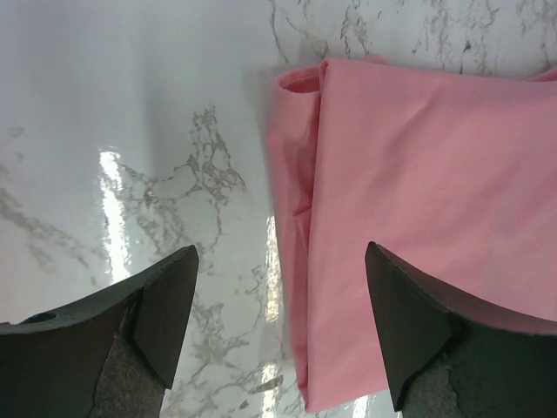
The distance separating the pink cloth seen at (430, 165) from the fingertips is 107 mm.
